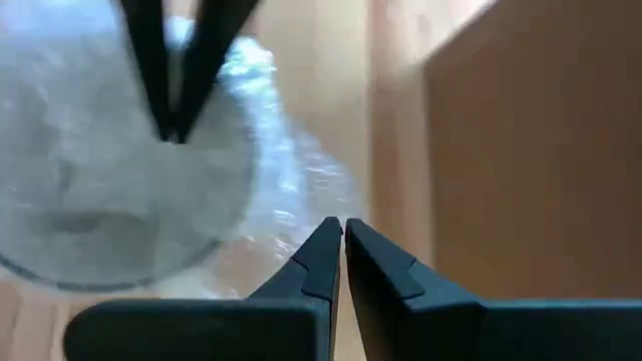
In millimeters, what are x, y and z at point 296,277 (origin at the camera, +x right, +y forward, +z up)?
(-5, 66, -19)

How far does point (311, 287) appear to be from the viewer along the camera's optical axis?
0.062 m

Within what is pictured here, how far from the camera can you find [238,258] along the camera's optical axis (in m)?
0.192

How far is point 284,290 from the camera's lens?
0.201ft

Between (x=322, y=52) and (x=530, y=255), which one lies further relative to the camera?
(x=322, y=52)

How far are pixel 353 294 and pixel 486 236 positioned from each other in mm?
145

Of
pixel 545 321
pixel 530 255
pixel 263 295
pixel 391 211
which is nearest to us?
pixel 545 321

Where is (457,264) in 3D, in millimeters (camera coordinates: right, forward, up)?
(94, 223, -57)

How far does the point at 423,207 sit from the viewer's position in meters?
0.237

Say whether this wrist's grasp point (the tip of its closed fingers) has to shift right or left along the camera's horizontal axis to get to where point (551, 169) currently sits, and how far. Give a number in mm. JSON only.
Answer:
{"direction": "right", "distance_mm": 109}

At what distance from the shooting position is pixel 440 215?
23.8cm

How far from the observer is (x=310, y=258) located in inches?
2.96

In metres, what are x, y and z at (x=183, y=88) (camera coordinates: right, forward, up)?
(-0.037, 0.088, 0.025)

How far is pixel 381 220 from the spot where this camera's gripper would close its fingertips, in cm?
12.0

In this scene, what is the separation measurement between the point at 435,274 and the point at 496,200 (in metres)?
0.154

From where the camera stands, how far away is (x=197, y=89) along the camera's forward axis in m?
0.089

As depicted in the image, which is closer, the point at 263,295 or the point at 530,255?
the point at 263,295

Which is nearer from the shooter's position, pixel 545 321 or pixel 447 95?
pixel 545 321

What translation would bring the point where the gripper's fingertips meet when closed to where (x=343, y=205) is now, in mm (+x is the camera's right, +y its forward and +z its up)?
(5, 109, 3)

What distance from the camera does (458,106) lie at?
9.26 inches

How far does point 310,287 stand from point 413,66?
23.4 cm

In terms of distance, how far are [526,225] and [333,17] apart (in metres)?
0.188

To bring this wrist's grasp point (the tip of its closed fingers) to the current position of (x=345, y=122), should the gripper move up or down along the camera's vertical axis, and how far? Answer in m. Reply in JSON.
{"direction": "up", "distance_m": 0.060}

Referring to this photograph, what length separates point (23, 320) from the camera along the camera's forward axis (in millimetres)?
157

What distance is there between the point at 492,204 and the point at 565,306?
184mm

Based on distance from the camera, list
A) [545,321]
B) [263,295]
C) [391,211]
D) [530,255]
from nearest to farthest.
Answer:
[545,321], [263,295], [530,255], [391,211]
